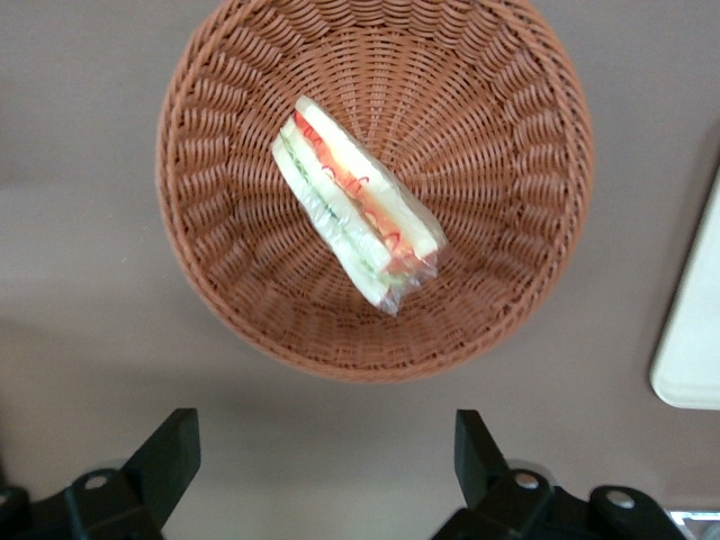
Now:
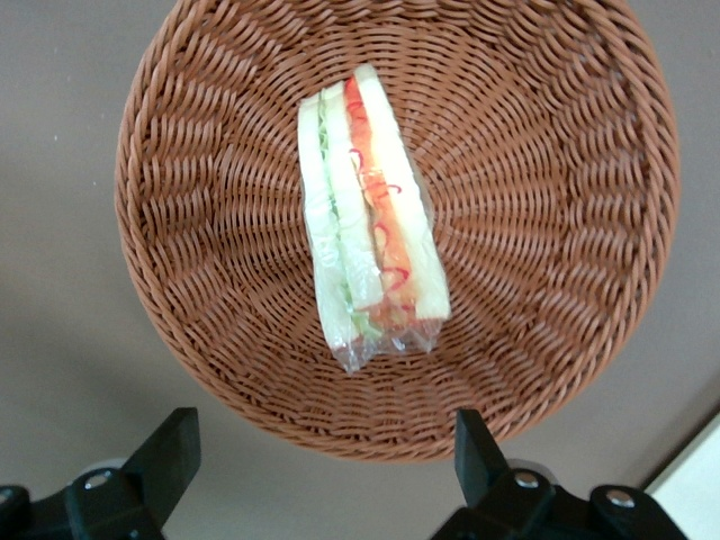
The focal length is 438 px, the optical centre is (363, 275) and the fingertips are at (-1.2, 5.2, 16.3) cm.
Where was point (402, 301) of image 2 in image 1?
[403, 254]
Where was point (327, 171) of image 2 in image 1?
[314, 188]
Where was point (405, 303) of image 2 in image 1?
[406, 254]
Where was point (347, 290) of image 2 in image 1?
[366, 265]
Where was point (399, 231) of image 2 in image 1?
[380, 208]
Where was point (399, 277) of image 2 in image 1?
[394, 239]
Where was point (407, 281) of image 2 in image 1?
[400, 239]
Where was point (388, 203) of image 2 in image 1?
[364, 192]
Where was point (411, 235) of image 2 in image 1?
[388, 207]
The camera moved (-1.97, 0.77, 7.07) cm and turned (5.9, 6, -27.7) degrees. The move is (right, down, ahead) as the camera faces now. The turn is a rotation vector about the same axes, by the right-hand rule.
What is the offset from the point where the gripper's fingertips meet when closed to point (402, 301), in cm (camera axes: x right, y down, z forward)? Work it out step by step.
Match in image 1: (403, 254)
Lens distortion: small
With the camera's turn undone = (403, 254) rotated by (-5.9, -6, 27.7) degrees = (353, 308)
Disparity in x = 353 − 402 = -49 px
Pixels from centre = 353 − 363 = -10 px
Depth = (focal length × move right − pixels from centre × move ahead) / disparity = (438 × (-1.97) − (-10) × 7.07) / (-49) = (-862.86 − (-70.7)) / (-49) = -792.16 / (-49) = 16.2 cm
Right of the camera = (x − centre x) × depth / focal length = (402 − 363) × 16.2 / 438 = 1.4 cm
Down from the camera = (y − centre y) × depth / focal length = (301 − 275) × 16.2 / 438 = 1.0 cm
From the fingertips = (right, down, depth) − fingertips = (1.4, 1.0, 16.2) − (-1.2, 5.2, 16.3) = (2.6, -4.2, -0.1) cm
Between the fingers? no
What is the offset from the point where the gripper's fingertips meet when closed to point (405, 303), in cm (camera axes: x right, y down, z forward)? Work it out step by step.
Match in image 1: (406, 254)
Lens distortion: small
With the camera's turn undone = (406, 254) rotated by (-5.9, -6, 27.7) degrees = (356, 309)
Disparity in x = 356 − 405 = -49 px
Pixels from centre = 356 − 363 = -7 px
Depth = (focal length × move right − pixels from centre × move ahead) / disparity = (438 × (-1.97) − (-7) × 7.07) / (-49) = (-862.86 − (-49.49)) / (-49) = -813.37 / (-49) = 16.6 cm
Right of the camera = (x − centre x) × depth / focal length = (405 − 363) × 16.6 / 438 = 1.6 cm
Down from the camera = (y − centre y) × depth / focal length = (303 − 275) × 16.6 / 438 = 1.1 cm
From the fingertips = (right, down, depth) − fingertips = (1.6, 1.1, 16.6) − (-1.2, 5.2, 16.3) = (2.8, -4.1, 0.3) cm
Between the fingers? no
